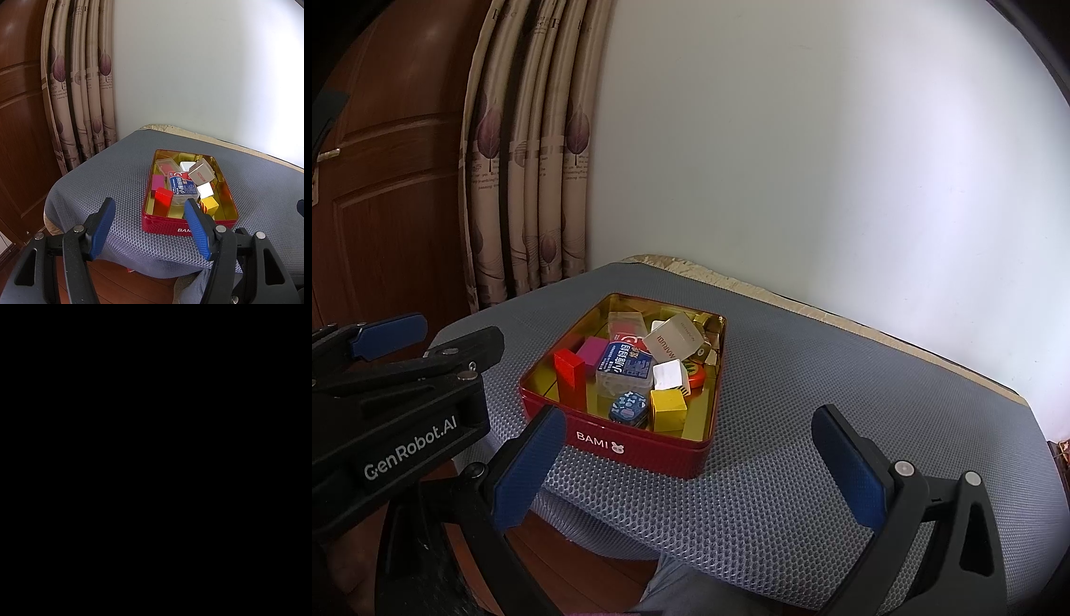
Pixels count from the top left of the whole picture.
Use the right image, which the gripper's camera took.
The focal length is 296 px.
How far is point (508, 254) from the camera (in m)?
0.752
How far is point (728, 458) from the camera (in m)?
0.272
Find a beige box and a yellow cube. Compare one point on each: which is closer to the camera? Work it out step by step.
Beige box: at (675, 344), depth ≈ 32.0 cm
Yellow cube: at (667, 408), depth ≈ 27.4 cm
Comparison: 27.4 < 32.0
Closer to the camera: yellow cube
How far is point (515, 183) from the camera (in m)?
0.660
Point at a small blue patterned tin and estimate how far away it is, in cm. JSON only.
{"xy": [627, 406], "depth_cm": 28.1}
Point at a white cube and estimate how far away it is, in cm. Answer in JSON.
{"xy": [669, 375], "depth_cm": 30.4}
